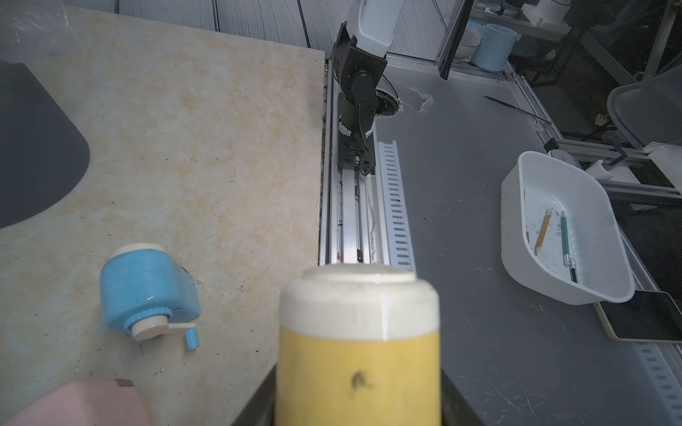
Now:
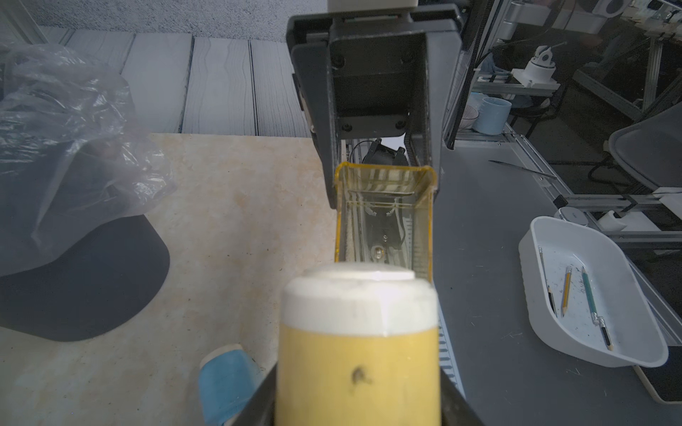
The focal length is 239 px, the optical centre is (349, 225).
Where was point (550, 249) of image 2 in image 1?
[533, 191]
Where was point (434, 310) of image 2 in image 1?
on the gripper
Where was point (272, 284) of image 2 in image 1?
[220, 195]
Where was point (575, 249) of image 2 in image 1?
[558, 192]
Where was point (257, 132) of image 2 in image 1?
[217, 28]
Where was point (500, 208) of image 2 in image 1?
[488, 146]
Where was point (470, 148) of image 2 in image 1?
[465, 81]
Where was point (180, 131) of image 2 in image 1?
[117, 12]
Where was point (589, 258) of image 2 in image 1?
[571, 201]
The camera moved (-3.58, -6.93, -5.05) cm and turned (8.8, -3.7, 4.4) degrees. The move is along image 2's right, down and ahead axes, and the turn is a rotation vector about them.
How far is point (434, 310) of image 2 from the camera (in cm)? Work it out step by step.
Match in image 1: it moves with the camera, so can't triangulate
Depth: about 6.4 cm
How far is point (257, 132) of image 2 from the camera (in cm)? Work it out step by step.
Match in image 1: (217, 28)
Lens distortion: small, but non-square pixels can throw off triangulation
Depth: about 70.9 cm
